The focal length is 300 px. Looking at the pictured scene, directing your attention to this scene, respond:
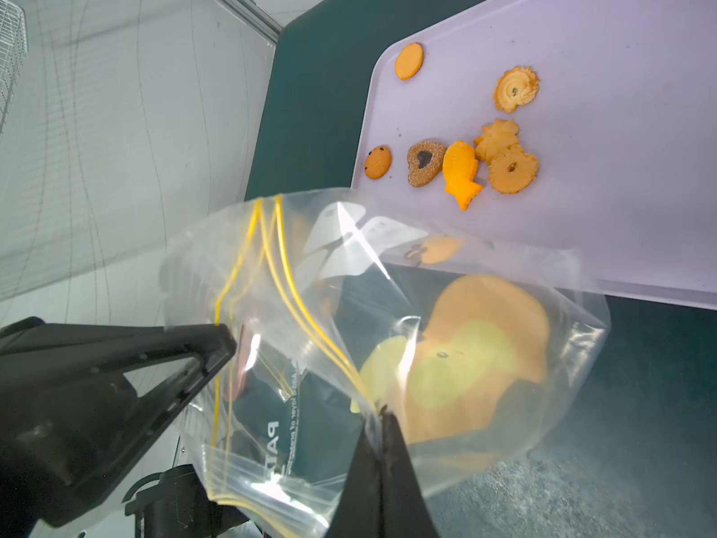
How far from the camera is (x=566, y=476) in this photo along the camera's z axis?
21.3cm

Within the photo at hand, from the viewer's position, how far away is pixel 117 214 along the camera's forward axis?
1.838 ft

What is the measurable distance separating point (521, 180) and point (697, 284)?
13.5cm

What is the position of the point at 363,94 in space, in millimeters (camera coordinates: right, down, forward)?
(9, -241, 443)

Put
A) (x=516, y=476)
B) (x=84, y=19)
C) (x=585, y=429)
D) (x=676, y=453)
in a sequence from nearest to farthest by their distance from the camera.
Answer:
(x=676, y=453) → (x=585, y=429) → (x=516, y=476) → (x=84, y=19)

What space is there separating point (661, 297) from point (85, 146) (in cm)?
76.2

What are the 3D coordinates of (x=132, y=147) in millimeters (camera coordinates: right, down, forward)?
(-400, -203, 559)

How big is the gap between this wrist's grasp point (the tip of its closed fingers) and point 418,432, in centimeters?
7.1

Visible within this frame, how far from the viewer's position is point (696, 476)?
170 millimetres

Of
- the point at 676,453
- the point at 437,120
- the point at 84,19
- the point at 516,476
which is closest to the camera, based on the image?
the point at 676,453

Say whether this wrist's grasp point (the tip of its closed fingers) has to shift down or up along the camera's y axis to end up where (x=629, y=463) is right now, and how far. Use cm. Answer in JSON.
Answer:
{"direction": "down", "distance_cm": 7.2}

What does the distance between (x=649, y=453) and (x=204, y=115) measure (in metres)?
0.773

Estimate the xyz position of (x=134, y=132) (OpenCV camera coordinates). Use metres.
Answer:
(-0.397, -0.227, 0.558)

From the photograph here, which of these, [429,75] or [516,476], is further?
[429,75]

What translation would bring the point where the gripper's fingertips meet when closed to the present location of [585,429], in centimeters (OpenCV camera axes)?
(15.6, 5.9, 11.3)

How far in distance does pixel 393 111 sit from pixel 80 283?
1.920 ft

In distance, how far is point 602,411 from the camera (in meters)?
0.204

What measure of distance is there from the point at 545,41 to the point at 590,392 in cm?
29.0

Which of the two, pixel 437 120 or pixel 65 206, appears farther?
pixel 65 206

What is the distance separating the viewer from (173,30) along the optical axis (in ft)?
1.878

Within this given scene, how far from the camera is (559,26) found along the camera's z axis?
0.860 ft

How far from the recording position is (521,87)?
0.273 m

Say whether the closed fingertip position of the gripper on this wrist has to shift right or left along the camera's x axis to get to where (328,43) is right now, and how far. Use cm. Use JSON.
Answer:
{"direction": "left", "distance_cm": 5.9}

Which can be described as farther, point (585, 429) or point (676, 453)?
point (585, 429)

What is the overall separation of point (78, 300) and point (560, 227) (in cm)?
72.2

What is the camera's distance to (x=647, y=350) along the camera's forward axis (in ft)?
0.630

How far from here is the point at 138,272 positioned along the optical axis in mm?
597
